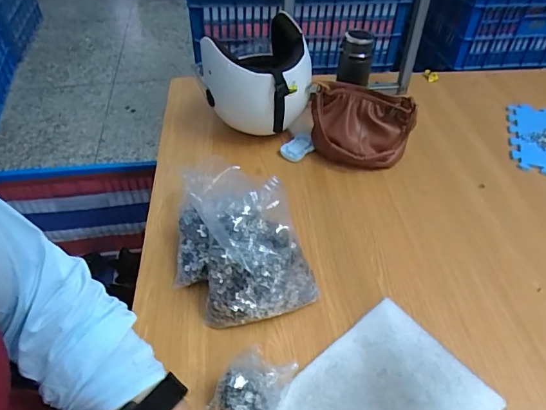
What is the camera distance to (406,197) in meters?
0.848

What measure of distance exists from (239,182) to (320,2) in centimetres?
106.9

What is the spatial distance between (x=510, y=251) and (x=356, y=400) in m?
0.419

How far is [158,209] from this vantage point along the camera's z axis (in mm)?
842

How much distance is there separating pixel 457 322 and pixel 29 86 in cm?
251.5

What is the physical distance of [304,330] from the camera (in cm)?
64.4

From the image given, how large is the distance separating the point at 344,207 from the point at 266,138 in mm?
271

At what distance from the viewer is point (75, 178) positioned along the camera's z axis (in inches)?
54.76

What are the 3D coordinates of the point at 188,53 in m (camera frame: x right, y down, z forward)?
(-0.537, -0.963, 2.632)

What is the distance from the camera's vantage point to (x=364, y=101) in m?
0.882

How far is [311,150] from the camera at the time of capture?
3.095 feet

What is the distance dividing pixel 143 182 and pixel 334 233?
822mm

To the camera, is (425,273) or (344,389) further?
(425,273)

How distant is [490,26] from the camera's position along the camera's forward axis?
150.6 centimetres

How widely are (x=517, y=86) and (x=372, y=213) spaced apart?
2.108ft

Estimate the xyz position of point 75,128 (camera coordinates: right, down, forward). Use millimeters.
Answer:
(-987, -382, 2070)

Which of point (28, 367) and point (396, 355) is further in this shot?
point (396, 355)

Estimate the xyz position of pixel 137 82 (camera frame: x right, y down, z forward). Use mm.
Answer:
(-791, -712, 2418)

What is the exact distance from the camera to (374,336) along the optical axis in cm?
62.7

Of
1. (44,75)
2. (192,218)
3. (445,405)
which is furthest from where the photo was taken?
(44,75)

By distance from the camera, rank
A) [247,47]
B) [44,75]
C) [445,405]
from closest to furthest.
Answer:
[445,405]
[247,47]
[44,75]

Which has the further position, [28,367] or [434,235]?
[434,235]

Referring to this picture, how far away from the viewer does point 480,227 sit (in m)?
0.810
